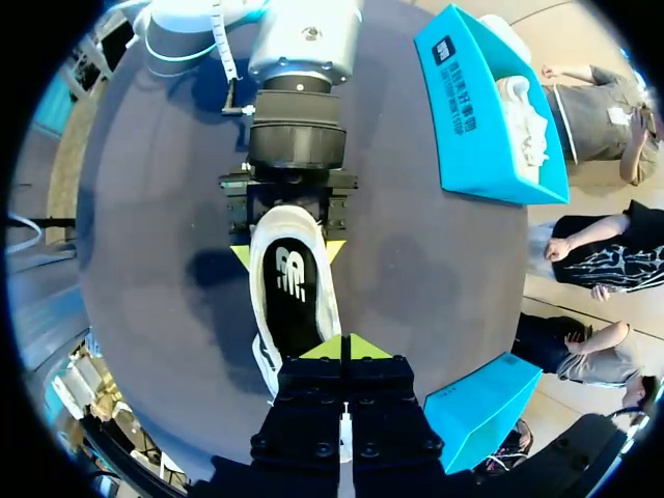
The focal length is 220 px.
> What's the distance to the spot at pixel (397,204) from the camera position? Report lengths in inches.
The camera is 11.8 in from the spot at pixel (397,204).
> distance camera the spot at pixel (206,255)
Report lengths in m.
Looks like 0.230 m.
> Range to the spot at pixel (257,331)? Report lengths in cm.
Maybe 25.9 cm.
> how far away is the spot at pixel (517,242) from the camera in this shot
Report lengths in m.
Its depth is about 0.410 m.
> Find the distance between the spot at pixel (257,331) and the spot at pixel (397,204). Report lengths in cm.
I get 25.9 cm.
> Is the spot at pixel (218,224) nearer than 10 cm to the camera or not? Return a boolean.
false
